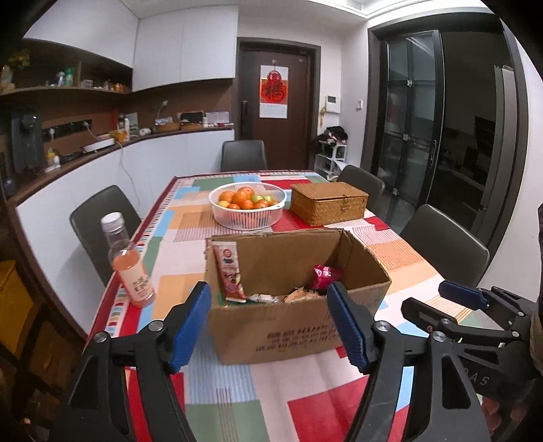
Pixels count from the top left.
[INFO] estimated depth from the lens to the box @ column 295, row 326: 23.2 centimeters.
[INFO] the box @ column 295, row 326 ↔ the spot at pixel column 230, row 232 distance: 42.2 centimeters.
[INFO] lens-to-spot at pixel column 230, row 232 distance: 61.2 centimeters.
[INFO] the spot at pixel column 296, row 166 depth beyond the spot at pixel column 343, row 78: 73.8 centimeters.
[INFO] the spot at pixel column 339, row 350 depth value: 29.7 centimeters.
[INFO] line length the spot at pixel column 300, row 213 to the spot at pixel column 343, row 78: 222.4 centimeters.
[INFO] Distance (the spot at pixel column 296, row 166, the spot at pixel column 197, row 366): 259.9 centimeters.
